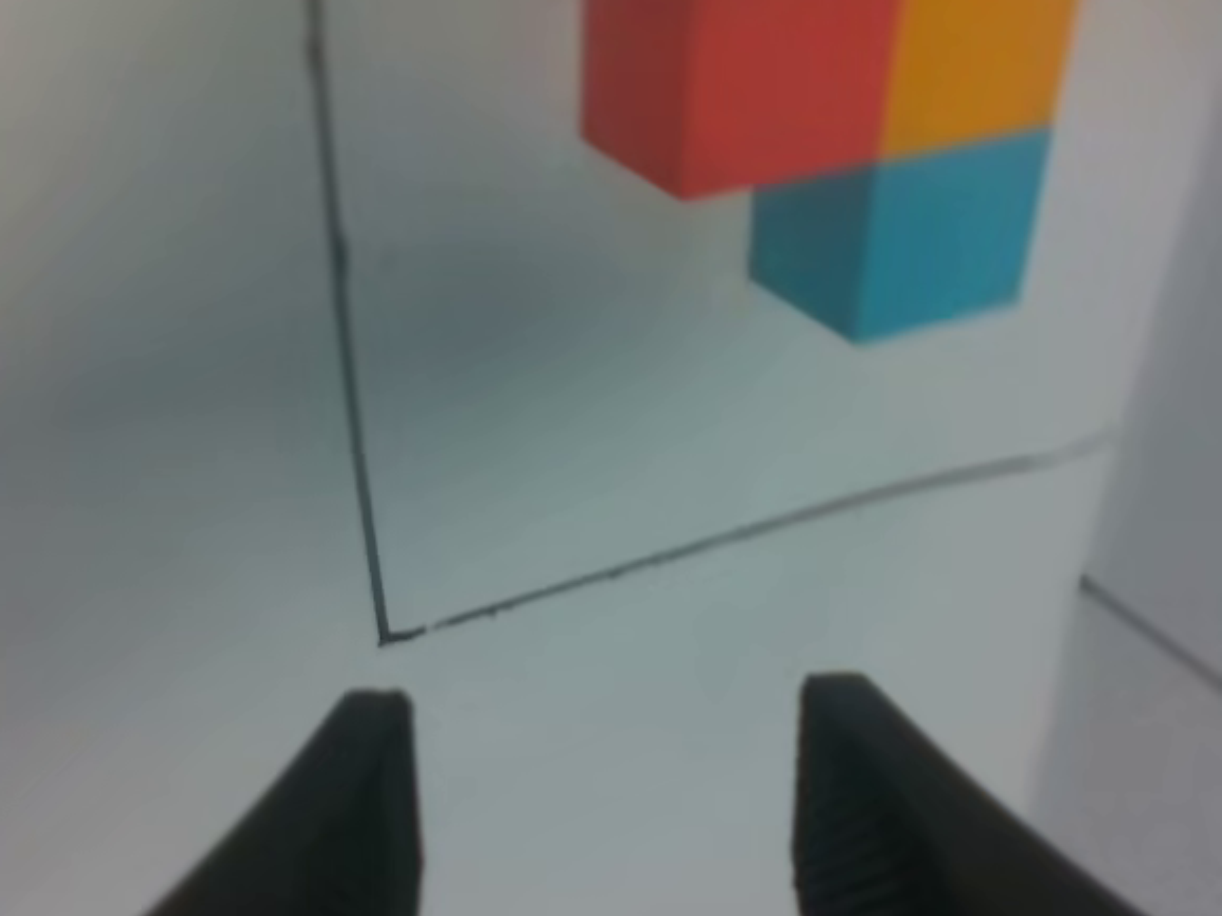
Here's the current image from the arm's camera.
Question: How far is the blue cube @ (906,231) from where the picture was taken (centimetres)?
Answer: 24.2 centimetres from the camera.

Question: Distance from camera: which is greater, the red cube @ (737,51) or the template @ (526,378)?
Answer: The template is more distant.

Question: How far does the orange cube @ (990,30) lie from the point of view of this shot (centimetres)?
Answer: I'd say 22.6 centimetres.

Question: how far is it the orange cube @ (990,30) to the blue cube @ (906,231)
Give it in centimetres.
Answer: I get 3.8 centimetres.

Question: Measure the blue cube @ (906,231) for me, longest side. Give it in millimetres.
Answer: Probably 55 millimetres.

